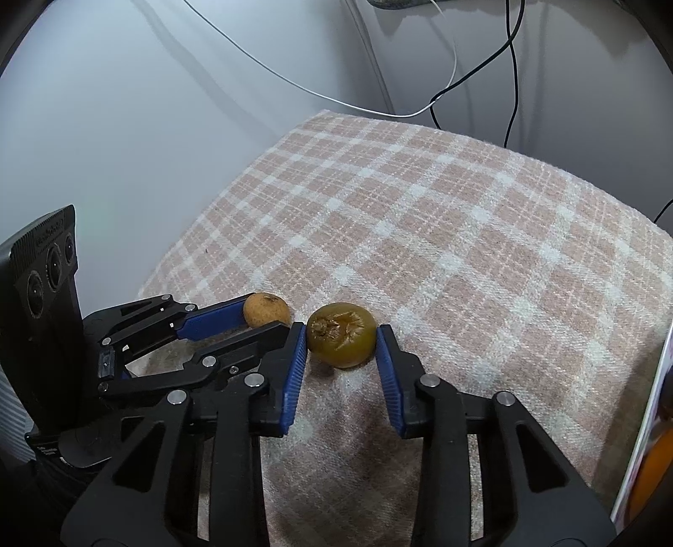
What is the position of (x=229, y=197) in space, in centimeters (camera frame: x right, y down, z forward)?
(-12.1, -7.6, 26.3)

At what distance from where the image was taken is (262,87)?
256 mm

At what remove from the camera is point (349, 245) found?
16.5 cm

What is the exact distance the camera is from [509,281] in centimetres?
11.3

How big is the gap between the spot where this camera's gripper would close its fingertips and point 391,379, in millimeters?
50

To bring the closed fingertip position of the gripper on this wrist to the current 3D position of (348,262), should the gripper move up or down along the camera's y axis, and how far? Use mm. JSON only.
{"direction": "up", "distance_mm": 39}

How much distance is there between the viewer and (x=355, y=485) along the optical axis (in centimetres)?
8.8

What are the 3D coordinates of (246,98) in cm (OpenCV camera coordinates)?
(-11.1, -20.2, 25.1)

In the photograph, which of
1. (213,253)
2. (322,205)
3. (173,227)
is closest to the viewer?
(322,205)

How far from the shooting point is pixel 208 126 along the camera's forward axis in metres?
0.240

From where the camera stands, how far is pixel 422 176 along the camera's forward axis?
0.174m

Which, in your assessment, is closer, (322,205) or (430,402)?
(430,402)

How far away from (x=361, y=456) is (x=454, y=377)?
0.056 m

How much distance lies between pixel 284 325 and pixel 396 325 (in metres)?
0.059

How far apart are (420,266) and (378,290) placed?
0.027 meters

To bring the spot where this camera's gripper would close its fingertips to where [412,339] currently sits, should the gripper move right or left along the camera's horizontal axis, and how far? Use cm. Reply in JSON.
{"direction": "right", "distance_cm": 3.5}

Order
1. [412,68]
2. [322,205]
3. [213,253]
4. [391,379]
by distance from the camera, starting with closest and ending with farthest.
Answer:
[391,379] → [322,205] → [213,253] → [412,68]

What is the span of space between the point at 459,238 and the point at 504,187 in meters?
0.055

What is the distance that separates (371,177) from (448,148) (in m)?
0.068

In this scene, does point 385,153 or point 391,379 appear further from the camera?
point 385,153

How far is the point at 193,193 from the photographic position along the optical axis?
26.8cm

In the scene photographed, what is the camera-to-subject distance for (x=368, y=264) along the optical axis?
152 mm

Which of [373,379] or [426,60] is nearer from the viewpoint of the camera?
[373,379]

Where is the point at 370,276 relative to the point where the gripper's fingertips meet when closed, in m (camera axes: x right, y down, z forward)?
(0.017, -0.031, 0.018)

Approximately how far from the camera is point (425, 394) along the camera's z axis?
0.071 meters

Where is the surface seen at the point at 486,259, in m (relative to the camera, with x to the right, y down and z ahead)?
(0.080, -0.003, 0.124)

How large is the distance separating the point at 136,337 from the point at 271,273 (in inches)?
4.01
